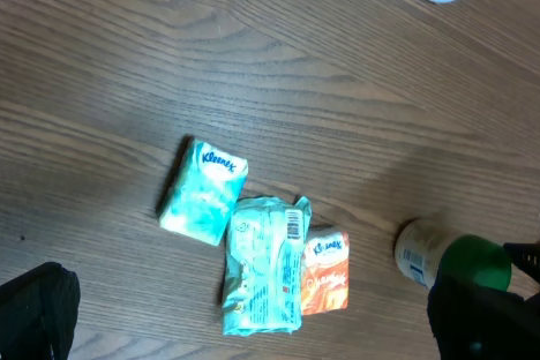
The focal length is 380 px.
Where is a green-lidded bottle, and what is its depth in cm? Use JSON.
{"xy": [436, 249], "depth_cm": 35.0}
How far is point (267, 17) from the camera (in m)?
0.328
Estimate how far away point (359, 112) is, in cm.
37.0
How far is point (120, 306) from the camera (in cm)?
31.3
